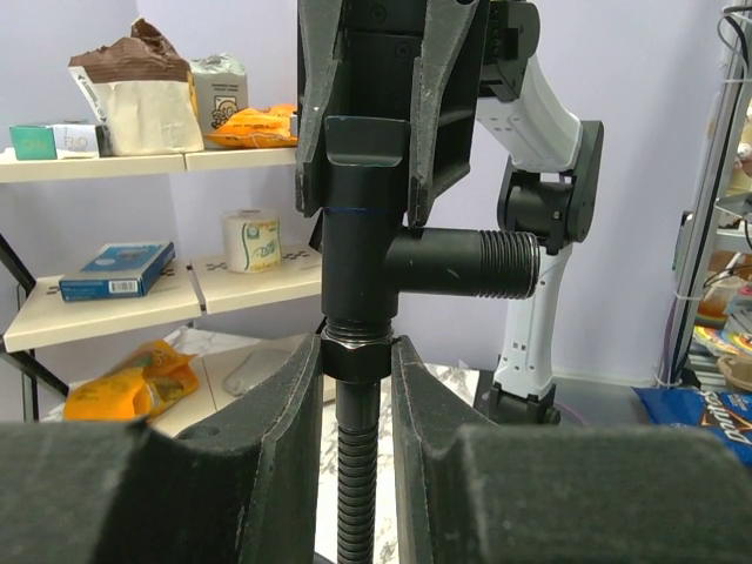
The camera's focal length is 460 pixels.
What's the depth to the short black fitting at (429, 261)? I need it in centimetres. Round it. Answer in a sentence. Relative to the camera, the short black fitting at (429, 261) sits at a depth of 13 cm.
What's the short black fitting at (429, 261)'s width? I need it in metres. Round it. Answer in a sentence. Width-wise, the short black fitting at (429, 261) comes in at 0.02 m.
